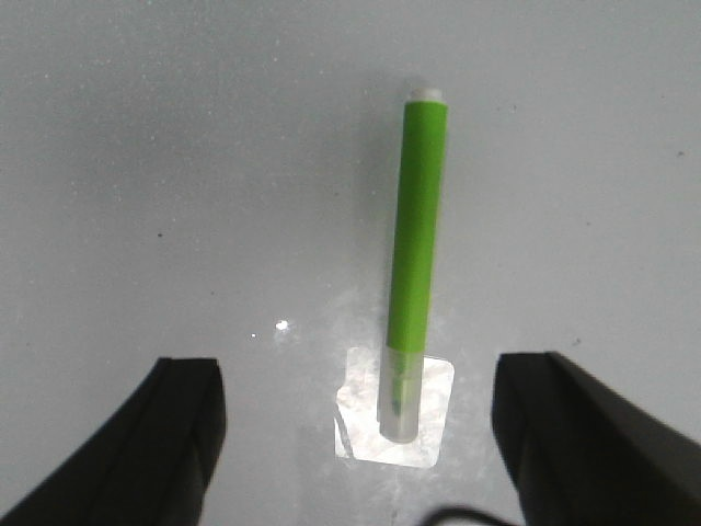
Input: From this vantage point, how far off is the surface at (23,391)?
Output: 210 millimetres
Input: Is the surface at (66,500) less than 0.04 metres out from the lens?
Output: No
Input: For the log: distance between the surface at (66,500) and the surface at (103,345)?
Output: 150 millimetres
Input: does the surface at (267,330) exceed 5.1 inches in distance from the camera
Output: Yes
